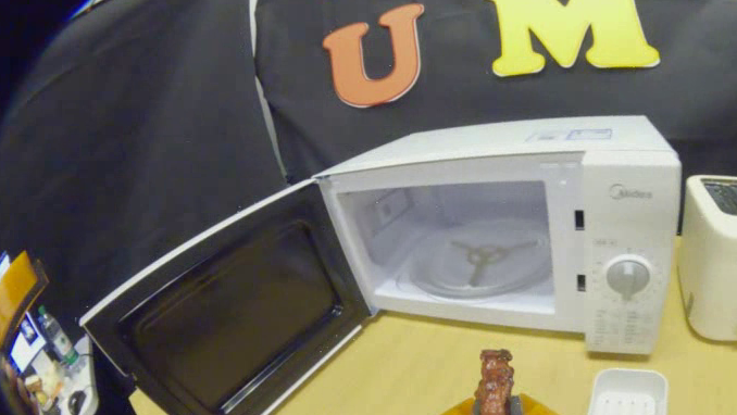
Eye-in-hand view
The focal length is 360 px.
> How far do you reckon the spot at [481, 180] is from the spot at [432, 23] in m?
0.588
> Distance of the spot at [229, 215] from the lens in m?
1.121
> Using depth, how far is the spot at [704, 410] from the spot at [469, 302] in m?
0.324
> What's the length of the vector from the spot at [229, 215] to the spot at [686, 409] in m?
1.233
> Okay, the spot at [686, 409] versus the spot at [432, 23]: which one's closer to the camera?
spot at [686, 409]
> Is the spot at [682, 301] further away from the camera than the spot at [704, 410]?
Yes.
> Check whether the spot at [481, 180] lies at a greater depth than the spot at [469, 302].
No.
